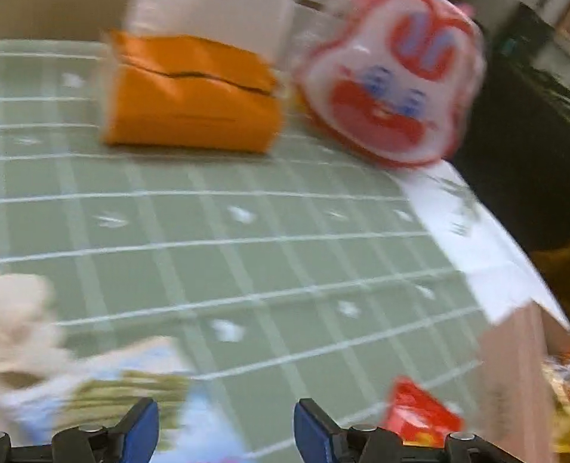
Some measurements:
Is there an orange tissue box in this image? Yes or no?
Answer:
Yes
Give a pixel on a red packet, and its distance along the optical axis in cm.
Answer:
x=421, y=419, 26.5cm
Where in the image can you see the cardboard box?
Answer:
x=514, y=384
